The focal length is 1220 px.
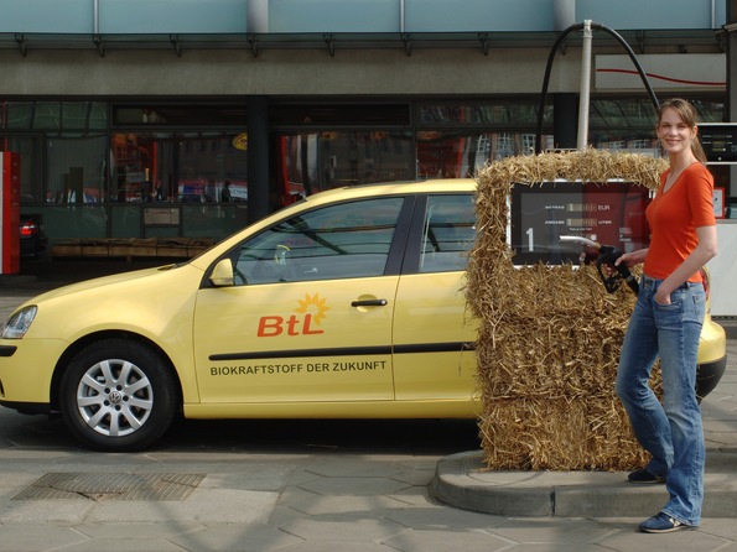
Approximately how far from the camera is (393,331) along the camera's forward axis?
6.84 metres

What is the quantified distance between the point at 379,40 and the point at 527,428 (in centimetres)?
1380

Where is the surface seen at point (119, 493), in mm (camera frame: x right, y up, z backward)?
(-1232, -1075, -6055)

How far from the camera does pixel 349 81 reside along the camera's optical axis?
770 inches

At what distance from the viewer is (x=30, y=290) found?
18503mm

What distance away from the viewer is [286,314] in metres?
6.95

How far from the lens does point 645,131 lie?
21.5m

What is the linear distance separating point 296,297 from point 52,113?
16.9 meters

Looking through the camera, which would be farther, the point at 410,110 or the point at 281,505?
the point at 410,110

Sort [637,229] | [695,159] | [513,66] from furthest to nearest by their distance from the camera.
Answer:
1. [513,66]
2. [637,229]
3. [695,159]

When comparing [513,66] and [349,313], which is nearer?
[349,313]

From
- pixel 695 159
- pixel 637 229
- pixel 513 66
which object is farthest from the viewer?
pixel 513 66

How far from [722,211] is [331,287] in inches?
335

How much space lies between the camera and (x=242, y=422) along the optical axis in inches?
321

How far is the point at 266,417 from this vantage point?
23.1ft

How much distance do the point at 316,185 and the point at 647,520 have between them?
17.2m

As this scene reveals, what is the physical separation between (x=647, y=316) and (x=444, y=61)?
14688mm

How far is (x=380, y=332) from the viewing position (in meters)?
6.86

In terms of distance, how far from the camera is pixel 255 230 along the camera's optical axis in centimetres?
720

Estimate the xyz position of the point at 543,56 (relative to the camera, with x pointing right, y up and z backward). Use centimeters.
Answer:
(274, 345, -1919)

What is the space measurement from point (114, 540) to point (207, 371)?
188cm

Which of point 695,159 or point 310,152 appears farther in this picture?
point 310,152

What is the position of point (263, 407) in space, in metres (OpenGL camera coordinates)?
(-0.60, -0.75, -6.99)
